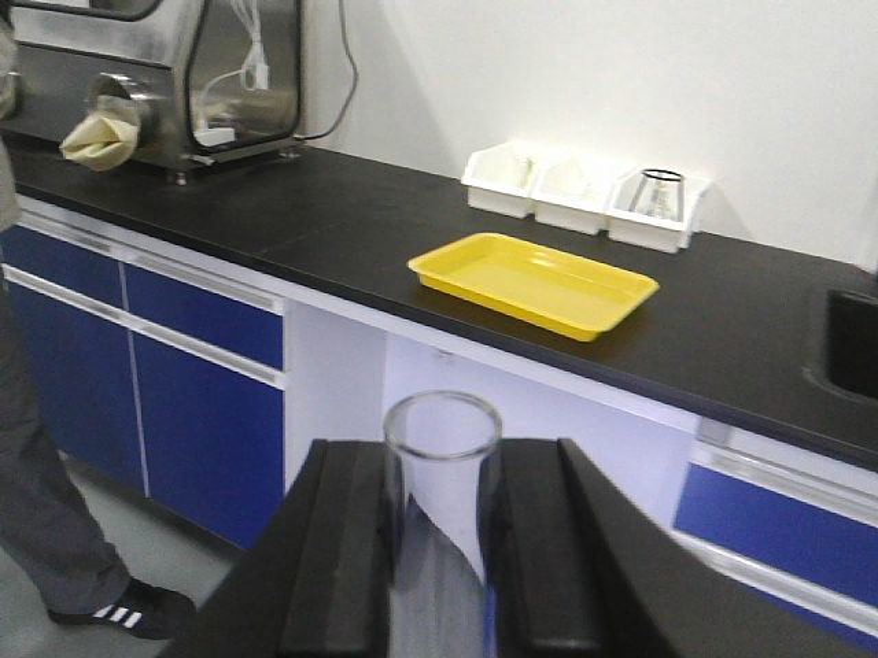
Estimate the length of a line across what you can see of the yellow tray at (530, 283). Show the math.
Real span ≈ 33.9 cm
Endpoints: (427, 253), (629, 313)
Span in the image = √((629 − 427)² + (313 − 253)²) = 211 px
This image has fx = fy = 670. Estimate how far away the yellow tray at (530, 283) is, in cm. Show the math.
Distance from the camera = focal length × real span ÷ span in the image = 670 × 33.9 ÷ 211 = 107.6 cm
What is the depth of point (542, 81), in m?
1.560
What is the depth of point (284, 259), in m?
1.119
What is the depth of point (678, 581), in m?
0.080
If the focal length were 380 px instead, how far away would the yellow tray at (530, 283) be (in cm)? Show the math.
Distance from the camera = focal length × real span ÷ span in the image = 380 × 33.9 ÷ 211 = 61.1 cm
